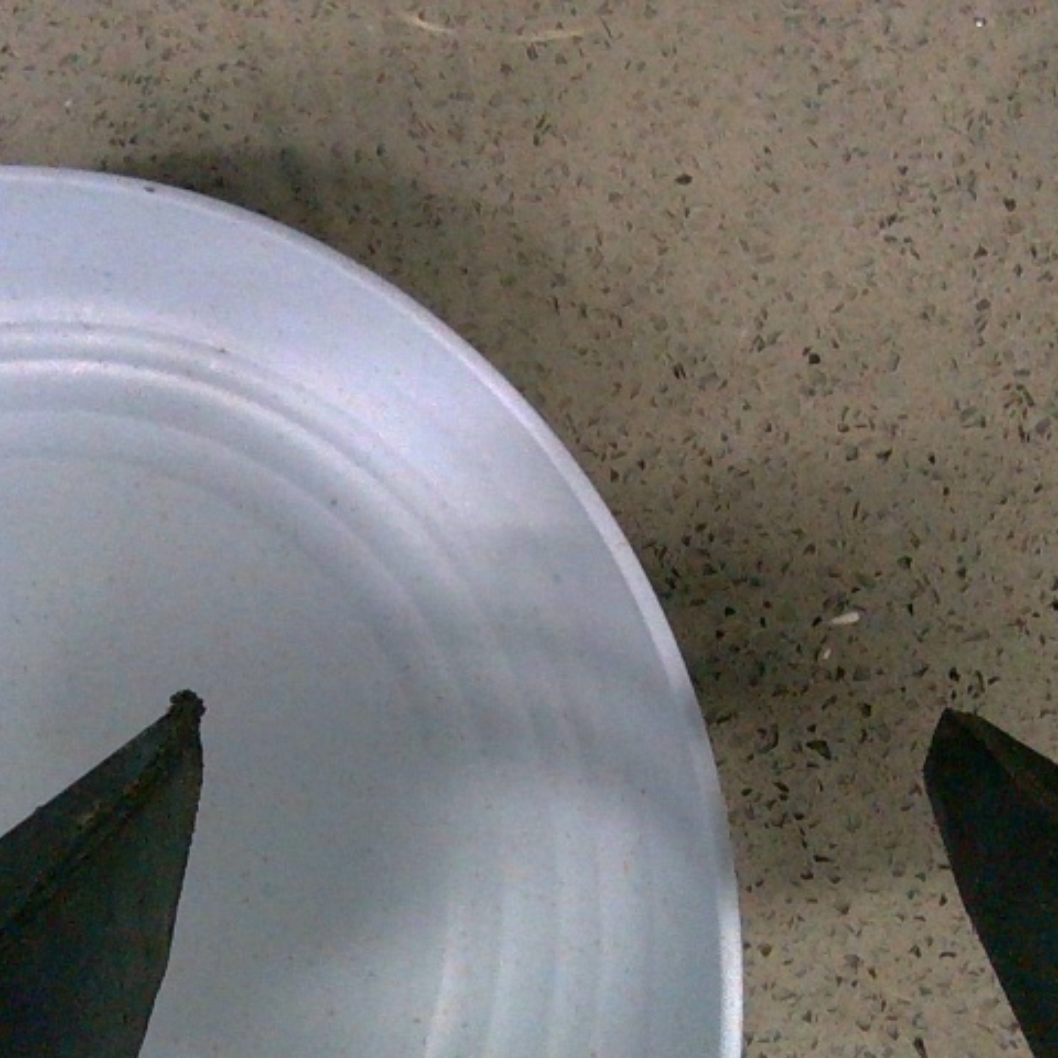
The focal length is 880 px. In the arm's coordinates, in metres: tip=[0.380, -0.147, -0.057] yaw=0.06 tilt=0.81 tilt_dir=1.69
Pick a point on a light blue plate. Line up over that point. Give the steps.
Light blue plate: pixel (109, 574)
Where the gripper would land: (547, 747)
Error right in the picture ≈ -0.070 m
Error up in the picture ≈ 0.026 m
Picture right, in the arm's axes = (cos(yaw), sin(yaw)) = (cos(0.06), sin(0.06)) = (0.998, 0.060)
Picture up, in the arm's axes = (-sin(yaw), cos(yaw)) = (-0.060, 0.998)
Move = error right × picture right + error up × picture up = -0.070 × (0.998, 0.060) + 0.026 × (-0.060, 0.998) = (-0.071, 0.022) m
Goal = tip + move = (0.380, -0.147) + (-0.071, 0.022) = (0.309, -0.125) m
Length of the move = √((-0.071)² + 0.022²) = 0.074 m
Already lined up (within 0.02 m)? 0.074 ≥ 0.02, so no
